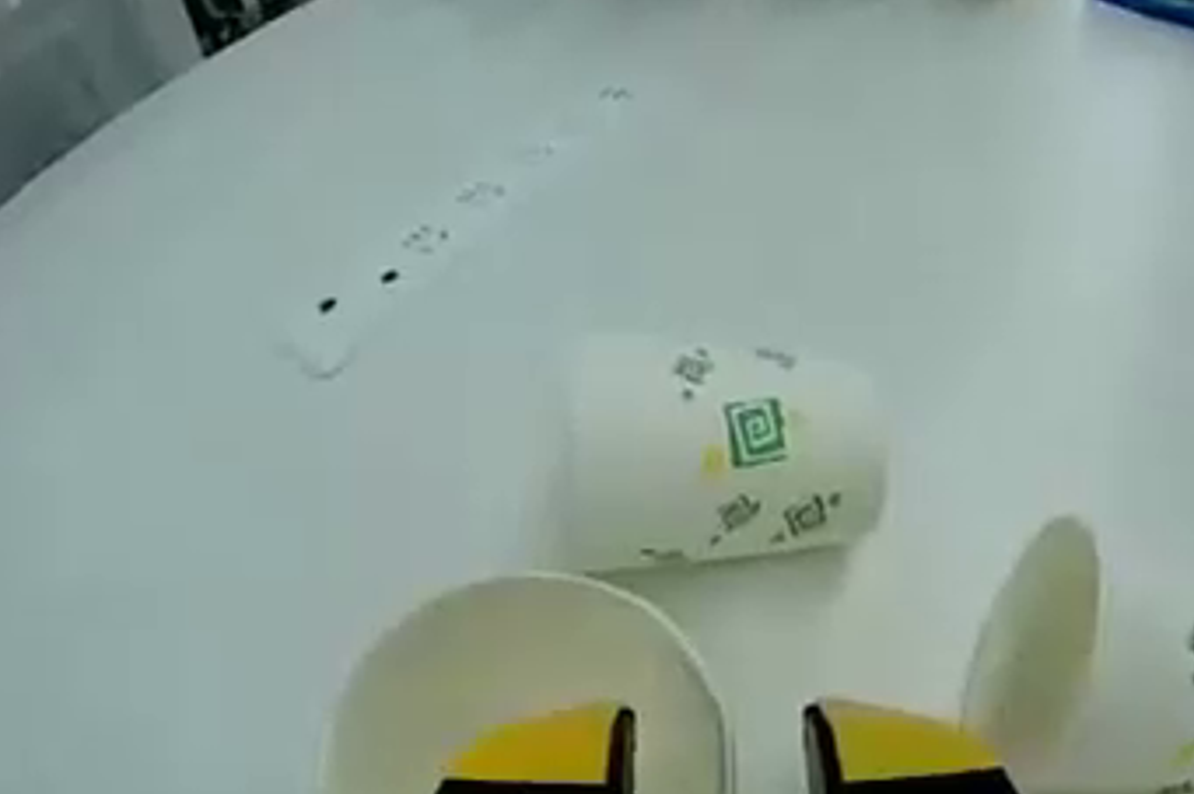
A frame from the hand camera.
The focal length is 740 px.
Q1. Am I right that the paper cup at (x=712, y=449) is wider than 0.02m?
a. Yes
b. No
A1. a

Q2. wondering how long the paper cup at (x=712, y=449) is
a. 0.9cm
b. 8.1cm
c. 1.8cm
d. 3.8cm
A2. b

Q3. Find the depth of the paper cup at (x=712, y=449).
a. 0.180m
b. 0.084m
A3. a

